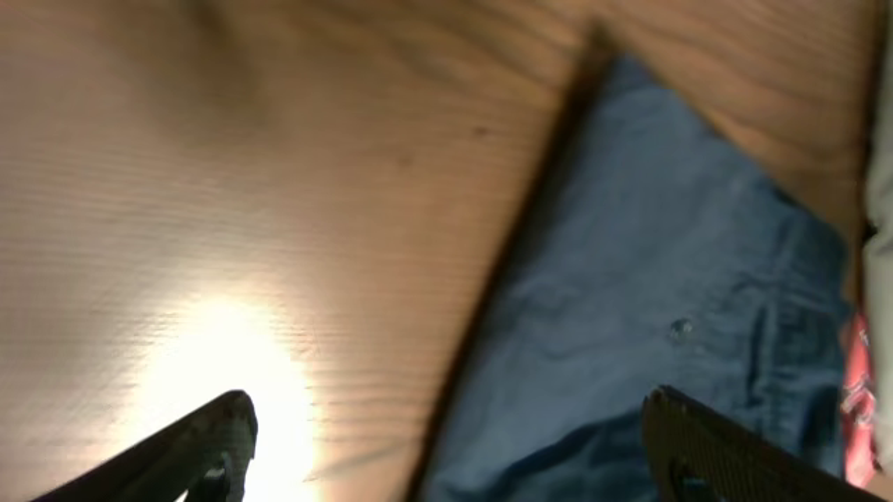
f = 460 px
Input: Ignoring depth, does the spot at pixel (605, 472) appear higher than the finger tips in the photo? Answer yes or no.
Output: No
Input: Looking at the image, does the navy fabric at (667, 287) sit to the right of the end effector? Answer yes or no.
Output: Yes
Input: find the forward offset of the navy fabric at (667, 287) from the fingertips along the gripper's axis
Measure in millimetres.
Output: 166
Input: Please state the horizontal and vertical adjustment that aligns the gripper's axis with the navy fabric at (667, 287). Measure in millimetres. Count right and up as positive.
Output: (132, -68)
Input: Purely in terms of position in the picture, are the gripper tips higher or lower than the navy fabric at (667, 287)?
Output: Lower
